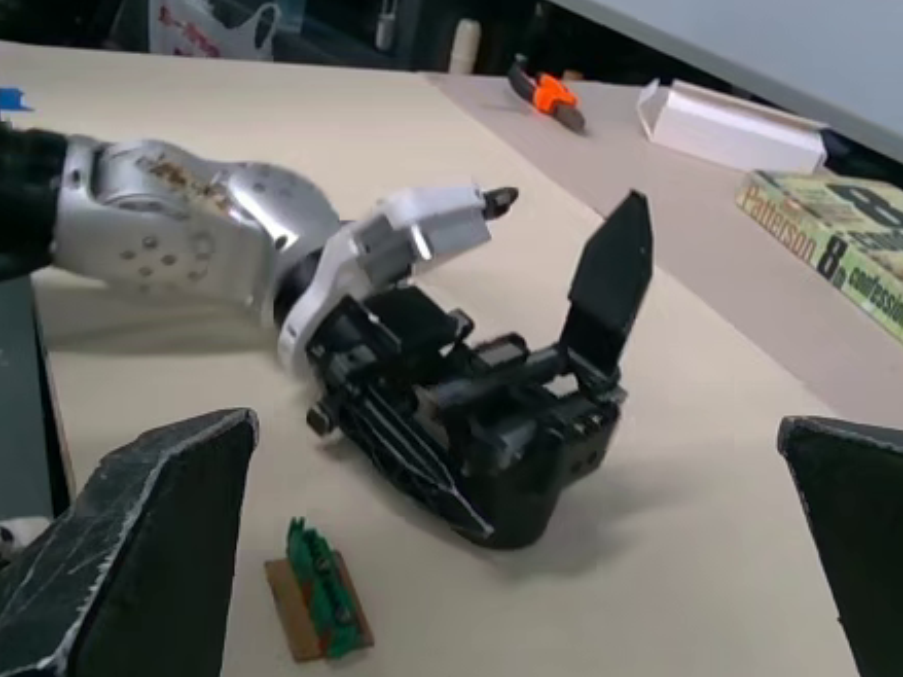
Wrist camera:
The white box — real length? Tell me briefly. The longest side of the white box is approximately 7.4 inches.
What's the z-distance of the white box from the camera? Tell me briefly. Relative to the camera, the white box sits at a depth of 31.0 inches.
